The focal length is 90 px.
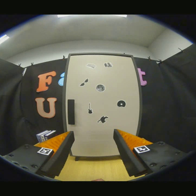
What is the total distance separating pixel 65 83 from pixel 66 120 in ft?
0.718

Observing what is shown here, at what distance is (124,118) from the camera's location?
0.420 metres

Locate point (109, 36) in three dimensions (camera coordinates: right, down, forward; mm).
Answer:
(329, -1872, 1809)

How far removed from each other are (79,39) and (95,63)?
2178 millimetres

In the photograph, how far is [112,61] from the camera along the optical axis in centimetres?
47.6

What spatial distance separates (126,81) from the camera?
1.483 ft

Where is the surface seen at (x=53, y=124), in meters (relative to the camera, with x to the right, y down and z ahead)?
(-0.519, 0.350, 0.895)

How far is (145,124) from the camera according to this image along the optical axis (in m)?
0.934

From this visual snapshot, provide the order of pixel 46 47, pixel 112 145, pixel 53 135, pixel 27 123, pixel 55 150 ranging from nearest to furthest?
pixel 55 150 → pixel 112 145 → pixel 53 135 → pixel 27 123 → pixel 46 47

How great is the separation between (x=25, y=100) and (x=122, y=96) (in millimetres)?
1235

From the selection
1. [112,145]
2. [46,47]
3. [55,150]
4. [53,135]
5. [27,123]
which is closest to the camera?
[55,150]

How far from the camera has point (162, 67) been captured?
3.227 ft

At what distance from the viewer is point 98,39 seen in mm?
1925

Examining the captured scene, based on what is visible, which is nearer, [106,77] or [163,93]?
[106,77]

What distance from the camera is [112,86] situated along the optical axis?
444mm

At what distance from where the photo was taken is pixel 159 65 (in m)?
1.027

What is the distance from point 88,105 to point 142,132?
0.911 metres

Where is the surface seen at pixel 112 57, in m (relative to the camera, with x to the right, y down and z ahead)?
(0.089, -0.281, 0.485)

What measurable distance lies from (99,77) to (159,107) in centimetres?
95.3

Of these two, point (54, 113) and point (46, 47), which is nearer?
point (54, 113)

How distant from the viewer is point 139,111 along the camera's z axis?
42.6 centimetres

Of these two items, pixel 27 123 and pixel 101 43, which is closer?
pixel 27 123

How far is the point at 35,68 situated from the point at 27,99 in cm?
58.8
